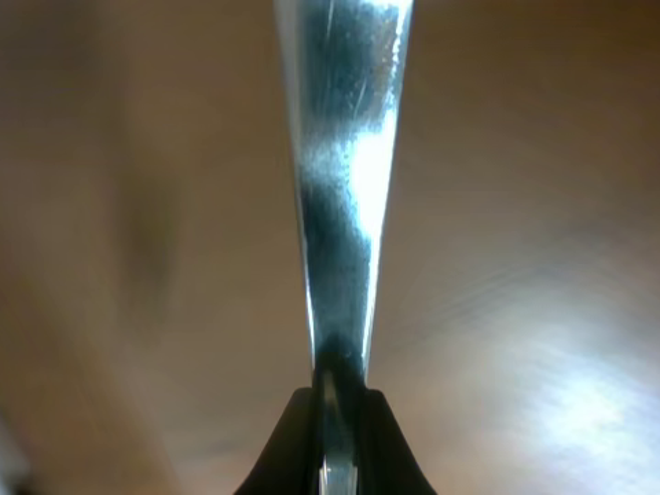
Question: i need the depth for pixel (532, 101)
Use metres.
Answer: 0.235 metres.

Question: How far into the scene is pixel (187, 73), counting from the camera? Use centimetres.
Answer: The depth is 23.4 centimetres.

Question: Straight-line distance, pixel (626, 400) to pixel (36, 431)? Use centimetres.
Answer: Approximately 35.9 centimetres.

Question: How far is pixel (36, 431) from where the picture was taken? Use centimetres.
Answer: 27.2 centimetres from the camera.

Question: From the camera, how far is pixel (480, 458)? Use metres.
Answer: Roughly 0.274 metres from the viewpoint.

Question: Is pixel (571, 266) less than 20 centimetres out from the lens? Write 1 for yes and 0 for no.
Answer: 0

